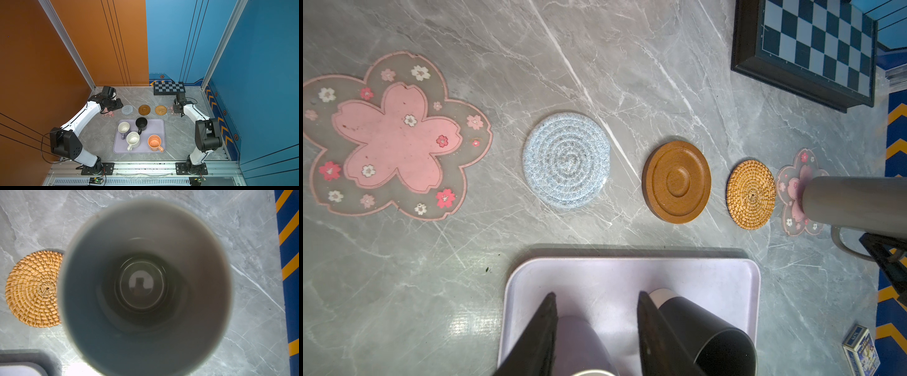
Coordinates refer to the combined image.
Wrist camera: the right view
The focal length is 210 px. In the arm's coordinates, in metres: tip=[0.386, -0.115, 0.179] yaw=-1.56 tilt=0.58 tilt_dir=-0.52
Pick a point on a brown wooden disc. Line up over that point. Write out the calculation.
Brown wooden disc: at (677, 181)
Where the gripper would land: (551, 234)
Gap right in the picture ≈ 0.175 m
Gap up in the picture ≈ 0.059 m
Picture right, in the arm's axes = (cos(yaw), sin(yaw)) = (cos(-1.56), sin(-1.56)) = (0.011, -1.000)
Picture up, in the arm's axes = (-sin(yaw), cos(yaw)) = (1.000, 0.011)
Move = gap right · picture right + gap up · picture up = 0.175 · (0.011, -1.000) + 0.059 · (1.000, 0.011) = (0.061, -0.174) m
Target = tip + move = (0.386, -0.115) + (0.061, -0.174) = (0.447, -0.289) m
Distance to move = √(0.061² + (-0.174)²) = 0.184 m
Lined up before moving (within 0.02 m)? 0.184 ≥ 0.02, so no
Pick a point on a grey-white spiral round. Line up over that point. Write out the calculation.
Grey-white spiral round: at (565, 161)
Where the gripper would land: (551, 234)
Gap right in the picture ≈ 0.017 m
Gap up in the picture ≈ 0.082 m
Picture right, in the arm's axes = (cos(yaw), sin(yaw)) = (cos(-1.56), sin(-1.56)) = (0.011, -1.000)
Picture up, in the arm's axes = (-sin(yaw), cos(yaw)) = (1.000, 0.011)
Move = gap right · picture right + gap up · picture up = 0.017 · (0.011, -1.000) + 0.082 · (1.000, 0.011) = (0.082, -0.016) m
Target = tip + move = (0.386, -0.115) + (0.082, -0.016) = (0.468, -0.131) m
Distance to move = √(0.082² + (-0.016)²) = 0.084 m
Lined up before moving (within 0.02 m)? 0.084 ≥ 0.02, so no
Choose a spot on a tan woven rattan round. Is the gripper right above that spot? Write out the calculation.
Tan woven rattan round: at (752, 194)
Where the gripper would land: (551, 234)
Gap right in the picture ≈ 0.322 m
Gap up in the picture ≈ 0.042 m
Picture right, in the arm's axes = (cos(yaw), sin(yaw)) = (cos(-1.56), sin(-1.56)) = (0.011, -1.000)
Picture up, in the arm's axes = (-sin(yaw), cos(yaw)) = (1.000, 0.011)
Move = gap right · picture right + gap up · picture up = 0.322 · (0.011, -1.000) + 0.042 · (1.000, 0.011) = (0.046, -0.322) m
Target = tip + move = (0.386, -0.115) + (0.046, -0.322) = (0.432, -0.437) m
Distance to move = √(0.046² + (-0.322)²) = 0.325 m
Lined up (within 0.02 m)? 0.325 ≥ 0.02, so no
